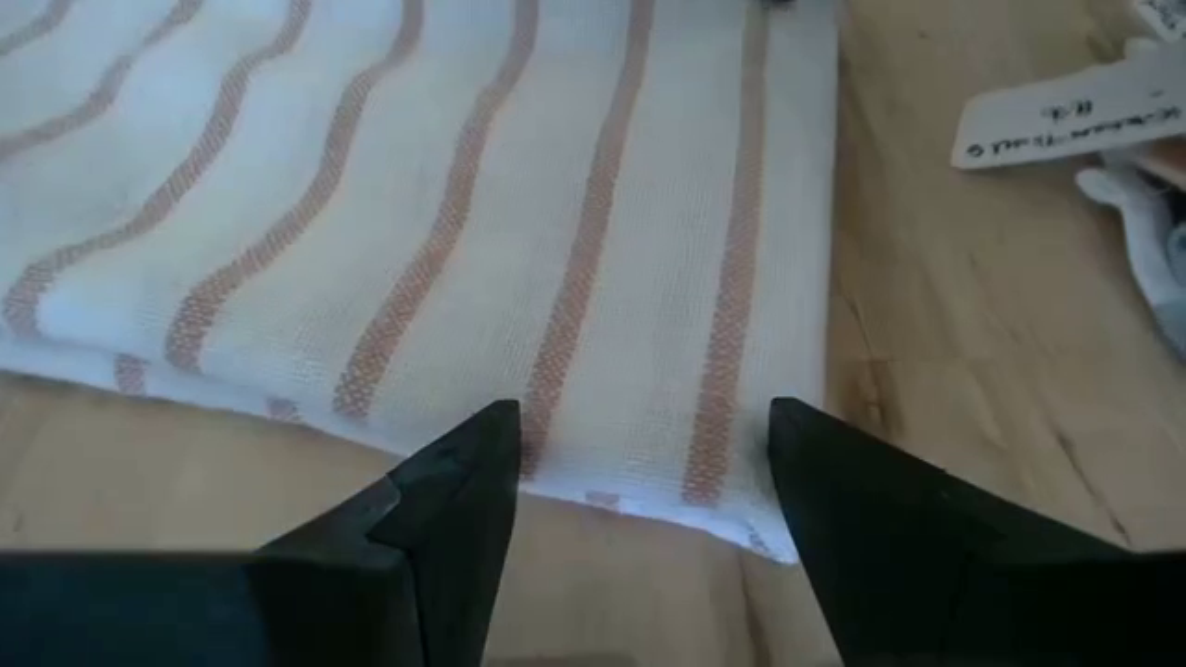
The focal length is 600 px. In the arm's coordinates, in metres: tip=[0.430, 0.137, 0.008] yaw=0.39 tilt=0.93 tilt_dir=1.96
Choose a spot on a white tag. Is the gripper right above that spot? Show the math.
White tag: pixel (1109, 108)
Where the gripper would land: (647, 438)
Gap right in the picture ≈ 0.121 m
Gap up in the picture ≈ 0.087 m
Picture right, in the arm's axes = (cos(yaw), sin(yaw)) = (cos(0.39), sin(0.39)) = (0.925, 0.380)
Picture up, in the arm's axes = (-sin(yaw), cos(yaw)) = (-0.380, 0.925)
Move = gap right × picture right + gap up × picture up = 0.121 × (0.925, 0.380) + 0.087 × (-0.380, 0.925) = (0.079, 0.126) m
New position = tip + move = (0.430, 0.137) + (0.079, 0.126) = (0.509, 0.263) m
Distance to move = √(0.079² + 0.126²) = 0.149 m
Lined up (within 0.02 m)? 0.149 ≥ 0.02, so no
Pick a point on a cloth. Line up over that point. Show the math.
Cloth: pixel (380, 213)
Where the gripper would land: (647, 438)
Gap right in the picture ≈ -0.057 m
Gap up in the picture ≈ 0.053 m
Picture right, in the arm's axes = (cos(yaw), sin(yaw)) = (cos(0.39), sin(0.39)) = (0.925, 0.380)
Picture up, in the arm's axes = (-sin(yaw), cos(yaw)) = (-0.380, 0.925)
Move = gap right × picture right + gap up × picture up = -0.057 × (0.925, 0.380) + 0.053 × (-0.380, 0.925) = (-0.073, 0.027) m
New position = tip + move = (0.430, 0.137) + (-0.073, 0.027) = (0.357, 0.164) m
Distance to move = √((-0.073)² + 0.027²) = 0.078 m
Lined up before moving (within 0.02 m)? 0.078 ≥ 0.02, so no
